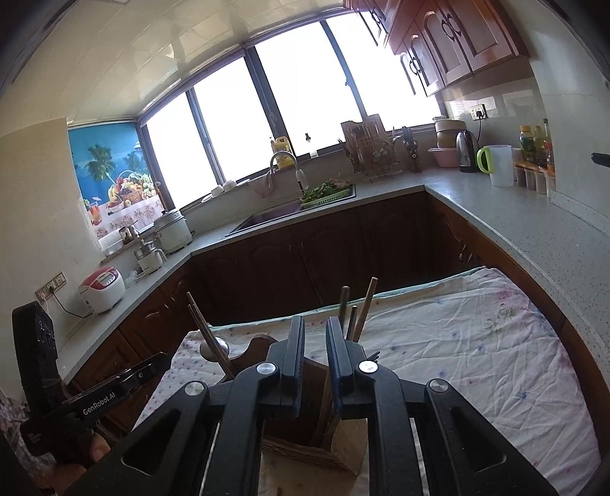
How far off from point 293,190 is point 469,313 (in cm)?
149.0

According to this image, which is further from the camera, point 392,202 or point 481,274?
point 392,202

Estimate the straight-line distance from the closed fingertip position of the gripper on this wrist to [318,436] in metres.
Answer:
0.12

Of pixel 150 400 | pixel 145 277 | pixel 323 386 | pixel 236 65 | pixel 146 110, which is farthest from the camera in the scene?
pixel 146 110

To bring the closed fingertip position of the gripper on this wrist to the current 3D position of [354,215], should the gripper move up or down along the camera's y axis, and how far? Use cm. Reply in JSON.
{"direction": "up", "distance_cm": 26.4}

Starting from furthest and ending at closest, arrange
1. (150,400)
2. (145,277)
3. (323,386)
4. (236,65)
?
1. (236,65)
2. (145,277)
3. (150,400)
4. (323,386)

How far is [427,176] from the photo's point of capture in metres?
1.11

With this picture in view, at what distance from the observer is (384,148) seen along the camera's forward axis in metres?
1.25

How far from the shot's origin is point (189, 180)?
6.407ft

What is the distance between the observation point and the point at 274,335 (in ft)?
1.56

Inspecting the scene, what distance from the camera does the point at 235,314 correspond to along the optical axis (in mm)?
1566

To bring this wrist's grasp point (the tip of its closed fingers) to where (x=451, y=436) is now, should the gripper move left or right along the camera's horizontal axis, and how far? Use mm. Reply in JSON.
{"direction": "right", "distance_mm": 38}

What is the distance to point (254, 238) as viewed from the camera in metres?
1.27

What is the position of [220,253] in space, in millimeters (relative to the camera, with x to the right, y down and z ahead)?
(-544, -50, 1357)

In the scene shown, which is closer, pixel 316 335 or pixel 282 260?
pixel 316 335

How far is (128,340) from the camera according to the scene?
0.83 meters

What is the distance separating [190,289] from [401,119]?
1903 millimetres

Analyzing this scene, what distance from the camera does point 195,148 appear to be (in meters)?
1.80

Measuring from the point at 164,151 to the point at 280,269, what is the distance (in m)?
1.80

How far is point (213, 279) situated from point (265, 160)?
104.1 centimetres

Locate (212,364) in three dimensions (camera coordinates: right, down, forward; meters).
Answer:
(-0.212, 0.223, 0.448)

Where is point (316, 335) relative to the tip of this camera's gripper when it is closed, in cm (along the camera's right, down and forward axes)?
(1.1, 10.3, 30.4)

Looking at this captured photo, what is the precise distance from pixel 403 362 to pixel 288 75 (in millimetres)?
2000

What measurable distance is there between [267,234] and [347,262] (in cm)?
45.4

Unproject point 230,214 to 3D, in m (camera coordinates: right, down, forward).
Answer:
(-0.654, -0.388, 1.835)

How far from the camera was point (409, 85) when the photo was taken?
1.16m

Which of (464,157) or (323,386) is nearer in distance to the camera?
(323,386)
